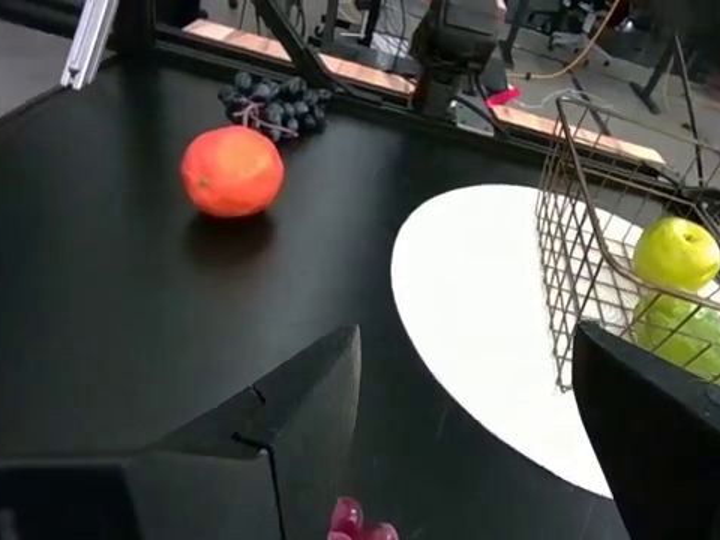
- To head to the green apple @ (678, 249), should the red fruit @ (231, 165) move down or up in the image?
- Down.
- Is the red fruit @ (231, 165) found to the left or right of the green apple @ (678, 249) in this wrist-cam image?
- Left.
